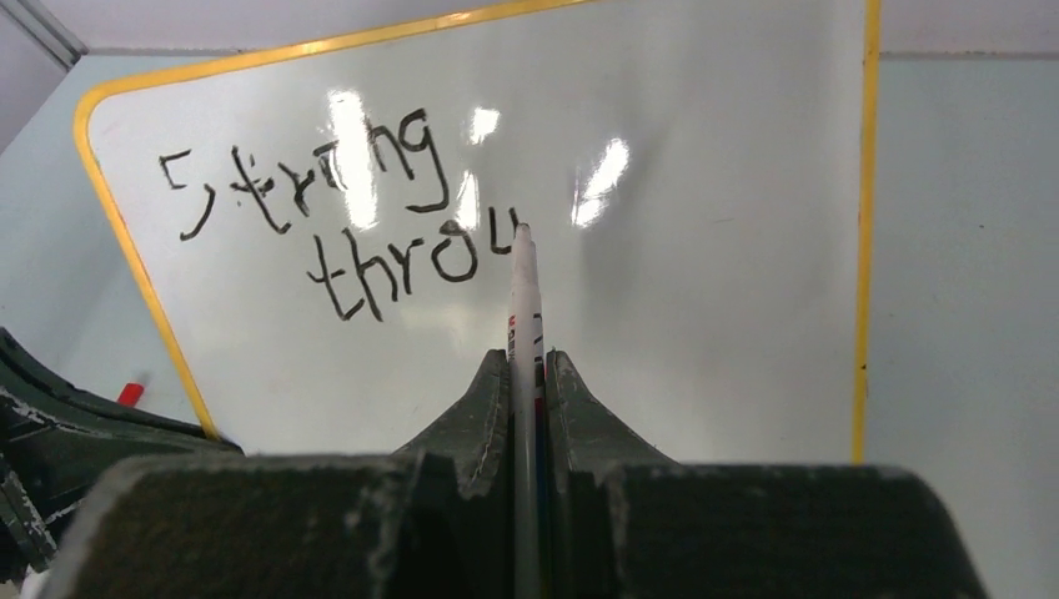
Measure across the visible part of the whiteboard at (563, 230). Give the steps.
True span ≈ 35.0 cm
Endpoints: (115, 230), (861, 230)
Apparent span = 861 − 115 = 746 px
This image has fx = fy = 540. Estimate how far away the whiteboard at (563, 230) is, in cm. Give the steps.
Distance = focal length × true span ÷ apparent span = 540 × 35.0 ÷ 746 = 25.3 cm
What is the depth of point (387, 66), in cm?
23.1
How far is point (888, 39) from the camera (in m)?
0.48
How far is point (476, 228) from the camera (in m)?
0.25
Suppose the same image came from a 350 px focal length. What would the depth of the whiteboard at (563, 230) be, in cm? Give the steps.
Distance = focal length × true span ÷ apparent span = 350 × 35.0 ÷ 746 = 16.4 cm
